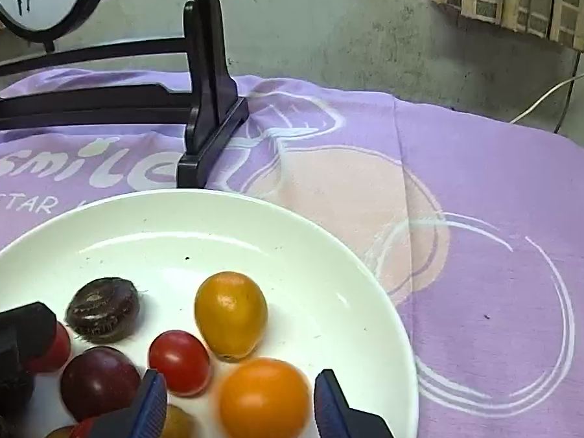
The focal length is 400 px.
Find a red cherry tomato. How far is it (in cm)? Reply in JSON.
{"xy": [179, 361], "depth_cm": 17.2}
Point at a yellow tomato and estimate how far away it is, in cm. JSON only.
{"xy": [230, 314], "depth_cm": 18.2}
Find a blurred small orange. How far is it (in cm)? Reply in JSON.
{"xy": [264, 403], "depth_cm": 15.0}
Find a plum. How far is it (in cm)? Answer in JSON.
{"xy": [98, 383], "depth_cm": 15.5}
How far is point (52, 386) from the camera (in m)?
0.190
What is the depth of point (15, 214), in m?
0.297
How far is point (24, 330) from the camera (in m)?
0.111
